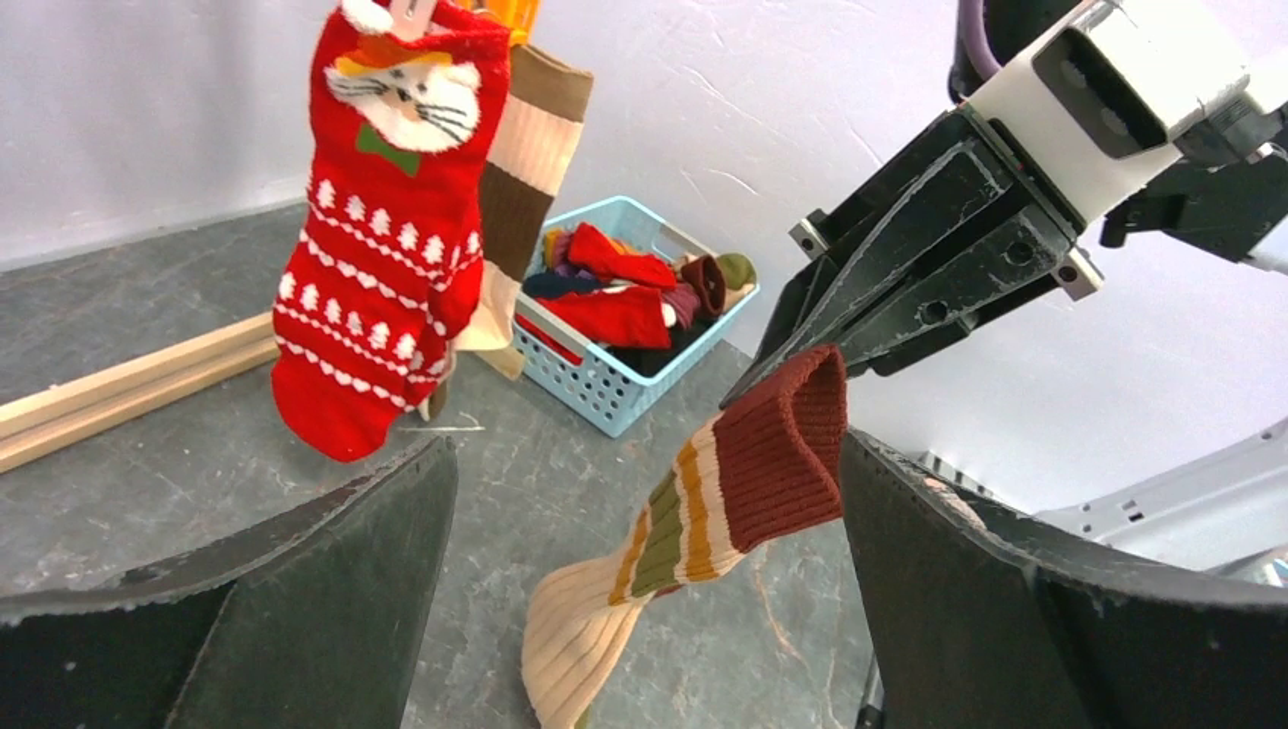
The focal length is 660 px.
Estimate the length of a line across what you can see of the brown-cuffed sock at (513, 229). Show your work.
Physical size ≈ 19.4 cm
Opposite edges: (485, 350), (554, 59)
Size in the image = √((554 - 485)² + (350 - 59)²) = 299 px
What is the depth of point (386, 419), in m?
0.372
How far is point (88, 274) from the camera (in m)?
0.512
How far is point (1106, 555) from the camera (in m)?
0.082
